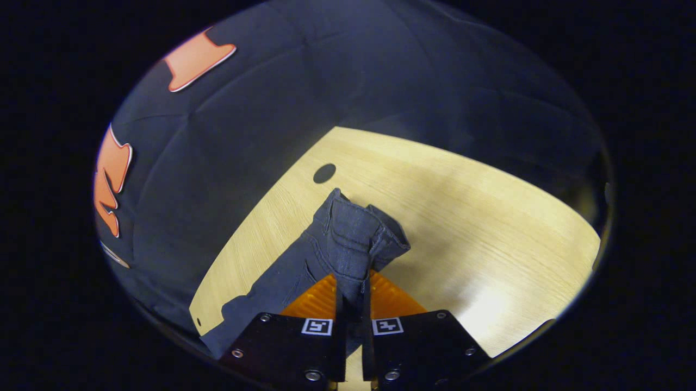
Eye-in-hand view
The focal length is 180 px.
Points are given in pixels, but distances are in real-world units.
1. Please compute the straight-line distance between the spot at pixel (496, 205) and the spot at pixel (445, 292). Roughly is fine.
122 mm
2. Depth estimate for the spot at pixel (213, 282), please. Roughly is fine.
317 mm
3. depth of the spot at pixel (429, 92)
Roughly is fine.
365 mm
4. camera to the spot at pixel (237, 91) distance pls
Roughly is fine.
206 mm
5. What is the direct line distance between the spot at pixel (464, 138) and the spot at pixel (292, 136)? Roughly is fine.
534 mm
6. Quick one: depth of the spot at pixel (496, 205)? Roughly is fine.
147 mm
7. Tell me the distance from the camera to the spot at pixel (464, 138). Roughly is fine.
467 mm
